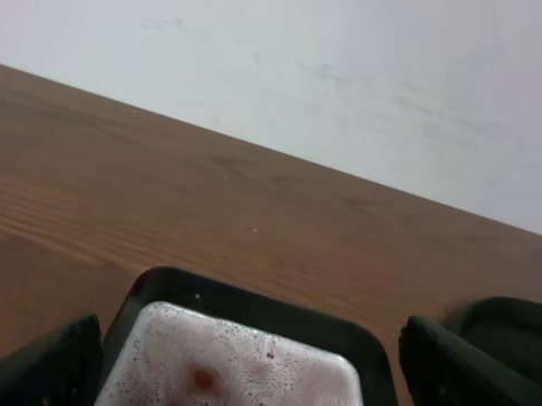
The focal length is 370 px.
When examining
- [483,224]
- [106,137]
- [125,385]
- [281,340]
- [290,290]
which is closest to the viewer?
[125,385]

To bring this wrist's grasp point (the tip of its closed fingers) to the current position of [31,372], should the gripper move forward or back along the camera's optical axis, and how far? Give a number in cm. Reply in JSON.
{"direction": "back", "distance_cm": 3.1}

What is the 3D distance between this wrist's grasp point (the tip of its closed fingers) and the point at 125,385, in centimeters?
17.0

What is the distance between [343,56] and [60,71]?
41.4 cm

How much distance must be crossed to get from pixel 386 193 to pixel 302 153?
156 millimetres

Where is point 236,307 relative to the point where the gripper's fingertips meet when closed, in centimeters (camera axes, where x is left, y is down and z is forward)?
(2.2, 5.0, 19.8)

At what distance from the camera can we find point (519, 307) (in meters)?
0.42

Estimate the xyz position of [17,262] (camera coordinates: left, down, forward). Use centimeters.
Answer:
(19.4, 4.5, 26.9)

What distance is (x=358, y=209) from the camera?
534 mm

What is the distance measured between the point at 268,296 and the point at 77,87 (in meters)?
0.44

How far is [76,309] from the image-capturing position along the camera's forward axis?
25.3cm

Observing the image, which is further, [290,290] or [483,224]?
[483,224]

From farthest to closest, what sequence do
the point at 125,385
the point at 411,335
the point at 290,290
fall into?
the point at 290,290
the point at 125,385
the point at 411,335

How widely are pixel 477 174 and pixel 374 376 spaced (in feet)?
1.55

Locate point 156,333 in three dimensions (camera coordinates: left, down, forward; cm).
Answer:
(8.2, 9.3, 25.7)

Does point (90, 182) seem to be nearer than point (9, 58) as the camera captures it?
Yes

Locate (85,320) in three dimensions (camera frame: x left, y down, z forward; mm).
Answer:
(44, 28, 85)

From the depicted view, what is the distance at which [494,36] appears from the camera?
0.52 meters

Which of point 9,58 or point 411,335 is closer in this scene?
point 411,335

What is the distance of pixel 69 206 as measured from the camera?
337mm

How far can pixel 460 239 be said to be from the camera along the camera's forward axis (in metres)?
0.57

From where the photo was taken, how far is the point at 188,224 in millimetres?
376

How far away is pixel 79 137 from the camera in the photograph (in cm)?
44.2

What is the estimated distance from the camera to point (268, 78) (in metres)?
0.53

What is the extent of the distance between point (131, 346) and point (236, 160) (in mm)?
333

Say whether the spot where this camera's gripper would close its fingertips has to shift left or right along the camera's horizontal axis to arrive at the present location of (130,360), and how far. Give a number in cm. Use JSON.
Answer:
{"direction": "left", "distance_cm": 8.6}

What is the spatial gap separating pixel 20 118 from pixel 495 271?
65.4cm
